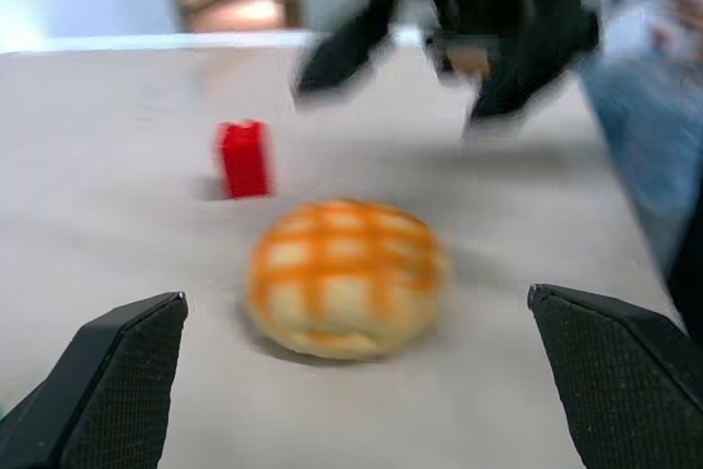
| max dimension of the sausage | not visible |
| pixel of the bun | (345,278) |
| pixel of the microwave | microwave not visible |
